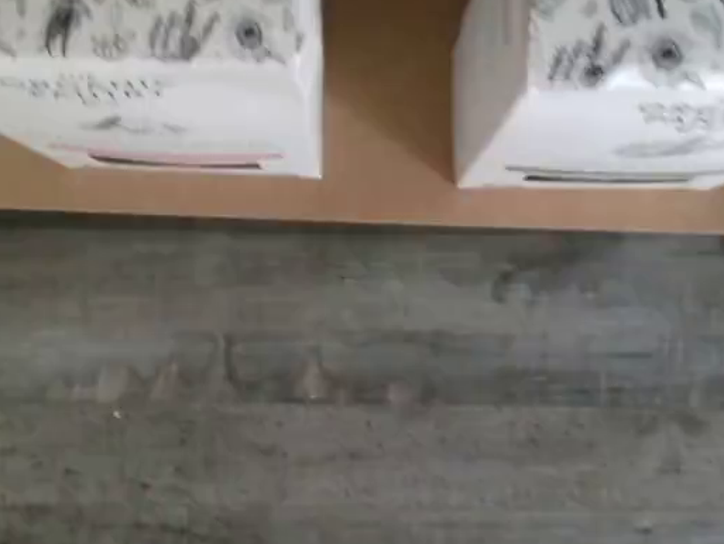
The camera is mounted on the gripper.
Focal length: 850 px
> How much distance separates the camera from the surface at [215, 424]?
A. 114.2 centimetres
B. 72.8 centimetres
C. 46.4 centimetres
C
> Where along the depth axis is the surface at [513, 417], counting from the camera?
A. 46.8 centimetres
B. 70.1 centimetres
A
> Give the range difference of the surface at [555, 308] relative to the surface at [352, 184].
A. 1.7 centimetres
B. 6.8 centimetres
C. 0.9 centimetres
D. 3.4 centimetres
B
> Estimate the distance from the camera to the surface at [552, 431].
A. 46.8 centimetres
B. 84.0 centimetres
A
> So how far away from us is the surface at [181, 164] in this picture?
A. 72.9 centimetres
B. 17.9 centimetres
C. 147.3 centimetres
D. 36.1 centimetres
D
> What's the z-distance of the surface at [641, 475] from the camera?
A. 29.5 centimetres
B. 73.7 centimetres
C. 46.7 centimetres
C
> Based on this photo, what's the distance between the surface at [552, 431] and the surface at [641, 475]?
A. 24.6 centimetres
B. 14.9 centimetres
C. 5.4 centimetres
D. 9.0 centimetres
C
